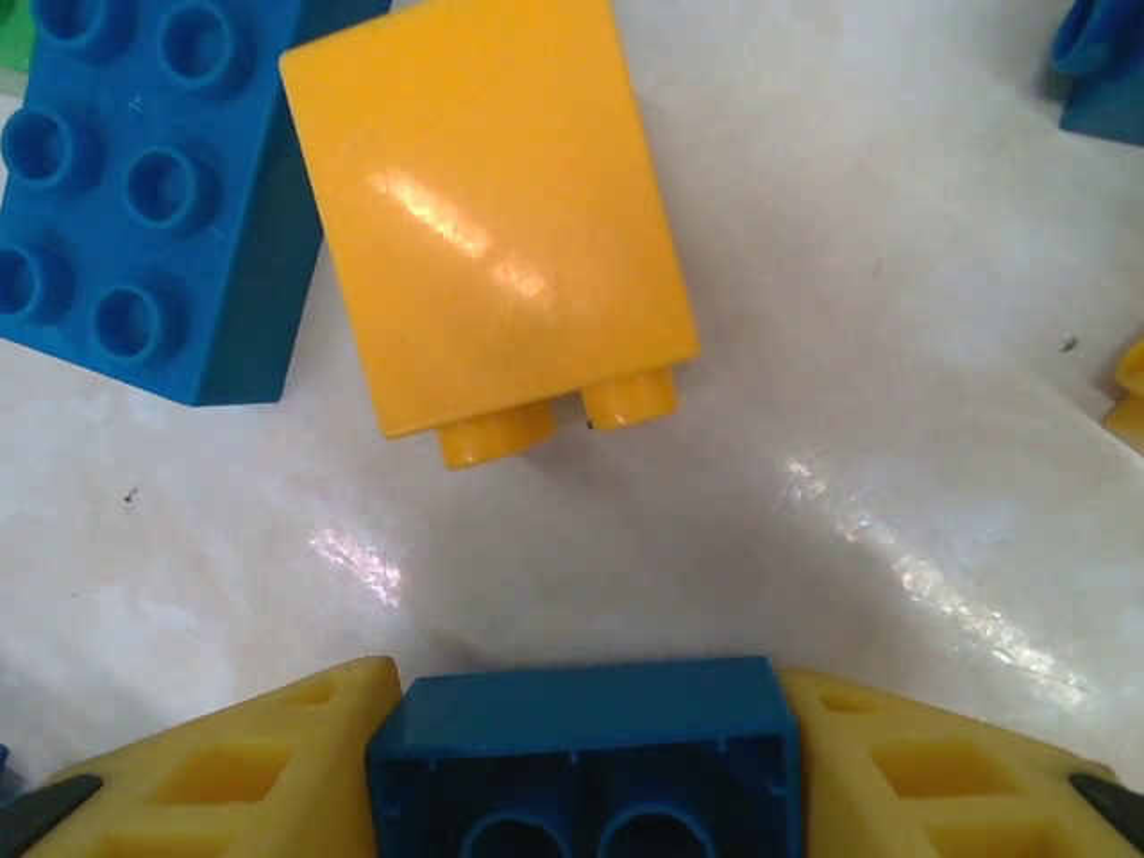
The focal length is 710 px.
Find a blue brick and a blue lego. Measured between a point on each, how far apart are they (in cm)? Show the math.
Blue brick: at (1098, 49), depth ≈ 7.6 cm
Blue lego: at (669, 758), depth ≈ 8.0 cm
Offset in the image plane ≈ 9.1 cm
Depth offset = 8.0 - 7.6 = 0.4 cm
Total distance = √(offset in the image plane² + depth offset²) = √(9.1² + 0.4²) = 9.1 cm
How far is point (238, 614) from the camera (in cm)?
10.7
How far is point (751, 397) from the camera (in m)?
0.093
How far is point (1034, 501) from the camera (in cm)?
8.9
